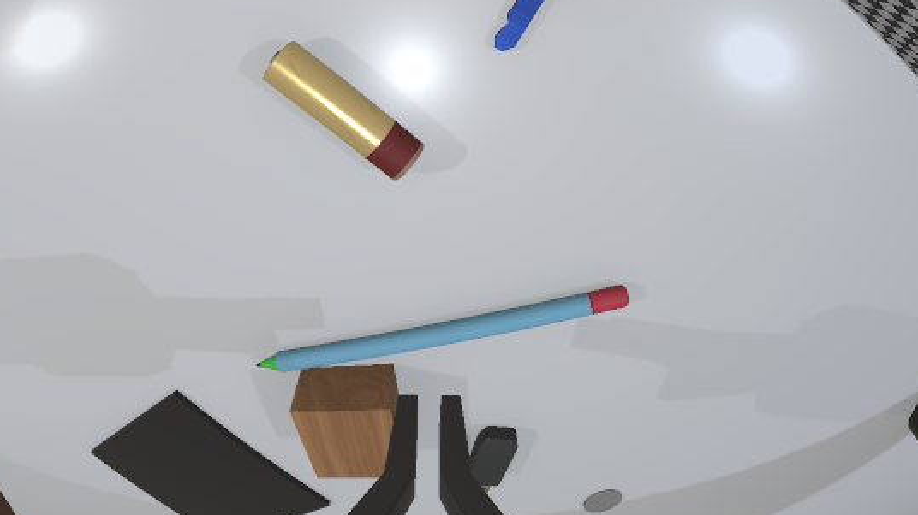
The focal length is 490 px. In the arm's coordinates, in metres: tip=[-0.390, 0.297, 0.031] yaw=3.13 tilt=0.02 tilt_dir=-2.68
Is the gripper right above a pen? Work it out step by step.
Pen: pixel (449, 331)
Going straight down, the gripper lands at: (428, 305)
Offset right in the picture ~ 0.008 m
Offset up in the picture ~ -0.006 m
Picture right, in the arm's axes = (cos(yaw), sin(yaw)) = (cos(3.13), sin(3.13)) = (-1.000, 0.012)
Picture up, in the arm's axes = (-sin(yaw), cos(yaw)) = (-0.012, -1.000)
Move = offset right * picture right + offset up * picture up = 0.008 * (-1.000, 0.012) + (-0.006) * (-0.012, -1.000) = (-0.008, 0.006) m
Goal = tip + move = (-0.390, 0.297) + (-0.008, 0.006) = (-0.398, 0.303) m
Length of the move = sqrt((-0.008)**2 + 0.006**2) = 0.010 m
Lined up (within 0.02 m)? 0.010 < 0.02, so yes
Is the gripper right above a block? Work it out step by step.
Block: pixel (346, 418)
Going straight down, the gripper lands at: (428, 305)
Offset right in the picture ~ -0.031 m
Offset up in the picture ~ -0.035 m
Picture right, in the arm's axes = (cos(yaw), sin(yaw)) = (cos(3.13), sin(3.13)) = (-1.000, 0.012)
Picture up, in the arm's axes = (-sin(yaw), cos(yaw)) = (-0.012, -1.000)
Move = offset right * picture right + offset up * picture up = -0.031 * (-1.000, 0.012) + (-0.035) * (-0.012, -1.000) = (0.031, 0.035) m
Goal = tip + move = (-0.390, 0.297) + (0.031, 0.035) = (-0.359, 0.332) m
Length of the move = sqrt(0.031**2 + 0.035**2) = 0.047 m
Lined up (within 0.02 m)? 0.047 >= 0.02, so no
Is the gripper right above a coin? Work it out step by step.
Coin: pixel (602, 500)
Going straight down, the gripper lands at: (428, 305)
Offset right in the picture ~ 0.104 m
Offset up in the picture ~ -0.144 m
Picture right, in the arm's axes = (cos(yaw), sin(yaw)) = (cos(3.13), sin(3.13)) = (-1.000, 0.012)
Picture up, in the arm's axes = (-sin(yaw), cos(yaw)) = (-0.012, -1.000)
Move = offset right * picture right + offset up * picture up = 0.104 * (-1.000, 0.012) + (-0.144) * (-0.012, -1.000) = (-0.102, 0.145) m
Goal = tip + move = (-0.390, 0.297) + (-0.102, 0.145) = (-0.492, 0.442) m
Length of the move = sqrt((-0.102)**2 + 0.145**2) = 0.177 m
Lined up (within 0.02 m)? 0.177 >= 0.02, so no
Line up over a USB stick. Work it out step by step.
USB stick: pixel (492, 455)
Going straight down, the gripper lands at: (428, 305)
Offset right in the picture ~ 0.031 m
Offset up in the picture ~ -0.080 m
Picture right, in the arm's axes = (cos(yaw), sin(yaw)) = (cos(3.13), sin(3.13)) = (-1.000, 0.012)
Picture up, in the arm's axes = (-sin(yaw), cos(yaw)) = (-0.012, -1.000)
Move = offset right * picture right + offset up * picture up = 0.031 * (-1.000, 0.012) + (-0.080) * (-0.012, -1.000) = (-0.030, 0.080) m
Goal = tip + move = (-0.390, 0.297) + (-0.030, 0.080) = (-0.420, 0.377) m
Length of the move = sqrt((-0.030)**2 + 0.080**2) = 0.085 m
Lined up already (within 0.02 m)? 0.085 >= 0.02, so no
